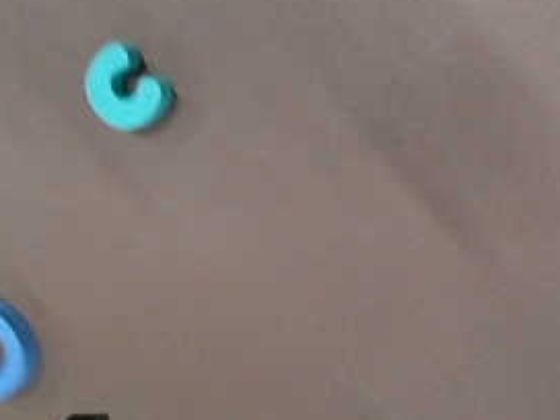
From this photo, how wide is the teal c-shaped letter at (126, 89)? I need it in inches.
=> 0.8 inches.
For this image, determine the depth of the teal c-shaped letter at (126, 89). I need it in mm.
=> 242 millimetres.
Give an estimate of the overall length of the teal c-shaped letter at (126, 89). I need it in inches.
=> 1.1 inches.
